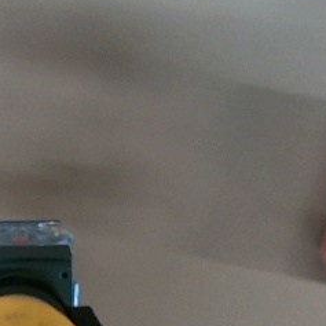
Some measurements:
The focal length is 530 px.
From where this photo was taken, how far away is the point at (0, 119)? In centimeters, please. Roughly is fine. 30 centimeters
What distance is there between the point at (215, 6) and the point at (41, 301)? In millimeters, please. 216 millimeters
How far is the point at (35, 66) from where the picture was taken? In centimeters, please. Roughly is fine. 29 centimeters
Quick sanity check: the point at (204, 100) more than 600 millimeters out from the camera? No
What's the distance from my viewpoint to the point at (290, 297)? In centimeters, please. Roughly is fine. 36 centimeters
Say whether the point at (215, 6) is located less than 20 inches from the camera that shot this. Yes
